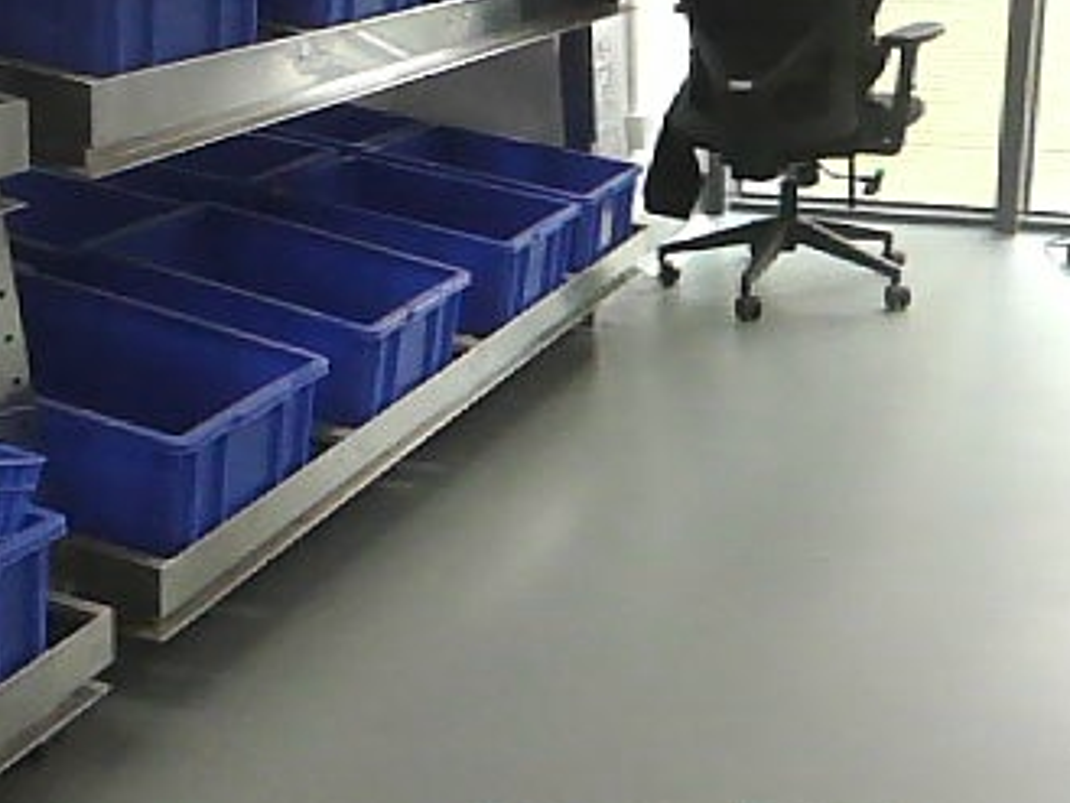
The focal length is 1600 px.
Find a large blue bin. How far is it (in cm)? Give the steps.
Pixel: (502, 235)
Edge pixels: (273, 208), (564, 276)
Span in pixels = √((564 − 273)² + (276 − 208)²) = 299 px
Actual span ≈ 55.0 cm
Distance = focal length × actual span ÷ span in pixels = 1600 × 55.0 ÷ 299 = 294.3 cm
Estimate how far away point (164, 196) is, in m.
2.84
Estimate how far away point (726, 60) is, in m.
3.55
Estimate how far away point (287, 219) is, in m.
2.79
